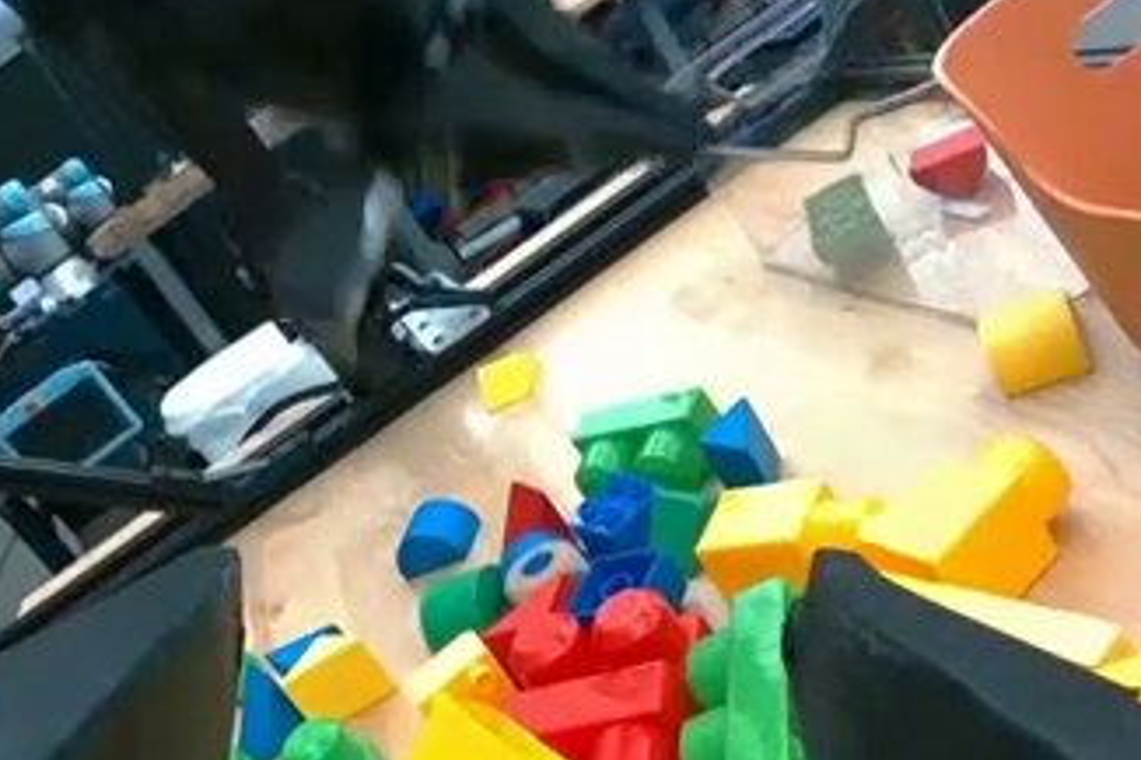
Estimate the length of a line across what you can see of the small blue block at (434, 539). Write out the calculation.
Actual size ≈ 4.6 cm
Edge pixels: (401, 573), (468, 506)
Apparent size = √((468 - 401)² + (573 - 506)²) = 95 px
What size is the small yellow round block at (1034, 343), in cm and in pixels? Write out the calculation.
Actual size ≈ 2.9 cm
Edge pixels: (1021, 303), (1047, 383)
Apparent size = √((1047 - 1021)² + (383 - 303)²) = 84 px
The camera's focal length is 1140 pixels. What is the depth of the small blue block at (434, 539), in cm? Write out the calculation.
Distance from the camera = focal length · actual size / apparent size = 1140 · 4.6 / 95 = 55.2 cm
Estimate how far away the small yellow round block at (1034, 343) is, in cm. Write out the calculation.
Distance from the camera = focal length · actual size / apparent size = 1140 · 2.9 / 84 = 39.4 cm
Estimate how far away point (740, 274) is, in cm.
63.0
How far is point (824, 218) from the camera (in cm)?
55.4
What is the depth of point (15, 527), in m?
3.45
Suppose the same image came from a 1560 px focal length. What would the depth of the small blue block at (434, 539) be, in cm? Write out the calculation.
Distance from the camera = focal length · actual size / apparent size = 1560 · 4.6 / 95 = 75.5 cm
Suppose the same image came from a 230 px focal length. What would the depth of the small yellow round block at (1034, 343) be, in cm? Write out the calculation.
Distance from the camera = focal length · actual size / apparent size = 230 · 2.9 / 84 = 7.9 cm
